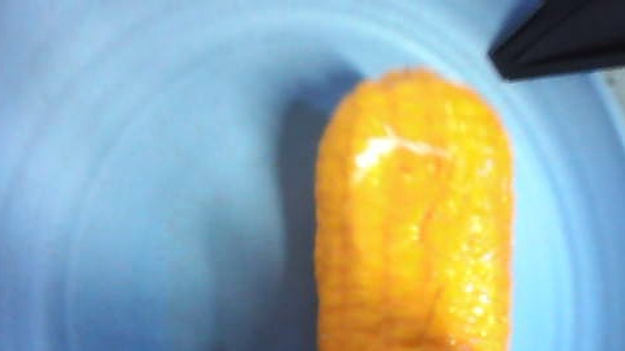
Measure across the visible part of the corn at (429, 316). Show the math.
Real size ≈ 4.3 cm
Edge pixels: (319, 316), (509, 316)
Apparent size = 509 − 319 = 190 px
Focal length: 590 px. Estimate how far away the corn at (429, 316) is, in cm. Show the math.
Distance = focal length × real size ÷ apparent size = 590 × 4.3 ÷ 190 = 13.4 cm
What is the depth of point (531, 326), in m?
0.204
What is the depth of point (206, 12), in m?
0.143
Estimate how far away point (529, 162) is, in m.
0.208
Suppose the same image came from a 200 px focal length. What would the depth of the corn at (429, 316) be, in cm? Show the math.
Distance = focal length × real size ÷ apparent size = 200 × 4.3 ÷ 190 = 4.5 cm
